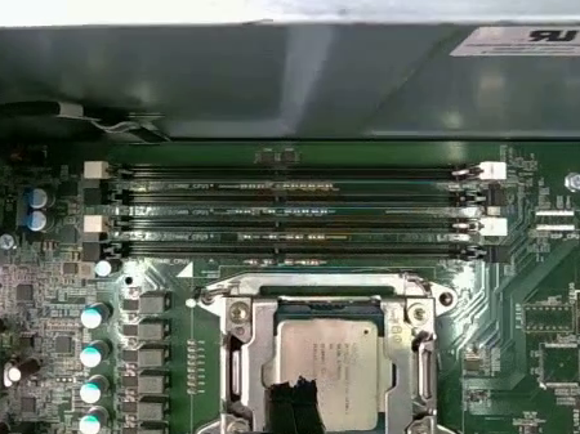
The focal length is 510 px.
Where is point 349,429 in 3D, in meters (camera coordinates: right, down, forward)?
(0.022, 0.080, 0.199)

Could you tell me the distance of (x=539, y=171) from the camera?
0.690 feet

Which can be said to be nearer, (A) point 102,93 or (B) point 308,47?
(B) point 308,47

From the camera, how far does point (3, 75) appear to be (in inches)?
4.87

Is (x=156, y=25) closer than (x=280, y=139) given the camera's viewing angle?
Yes

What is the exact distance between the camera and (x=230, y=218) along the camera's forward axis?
203 mm

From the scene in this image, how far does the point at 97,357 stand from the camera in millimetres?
193

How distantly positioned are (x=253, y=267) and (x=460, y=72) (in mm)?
115

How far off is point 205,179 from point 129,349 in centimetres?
7.4

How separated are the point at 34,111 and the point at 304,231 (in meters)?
0.107

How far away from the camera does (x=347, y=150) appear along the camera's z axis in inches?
8.06

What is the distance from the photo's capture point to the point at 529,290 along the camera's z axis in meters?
0.210

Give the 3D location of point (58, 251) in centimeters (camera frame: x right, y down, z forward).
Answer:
(-9.4, 1.4, 20.1)

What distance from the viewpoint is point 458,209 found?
0.666 feet

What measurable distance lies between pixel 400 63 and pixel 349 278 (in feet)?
0.361

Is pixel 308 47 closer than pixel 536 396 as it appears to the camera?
Yes

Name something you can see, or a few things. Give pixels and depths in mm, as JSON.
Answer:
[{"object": "case wall", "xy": [227, 70], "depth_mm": 121}, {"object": "cpu cover", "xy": [233, 341], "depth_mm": 202}]

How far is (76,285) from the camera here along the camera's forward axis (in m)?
0.201
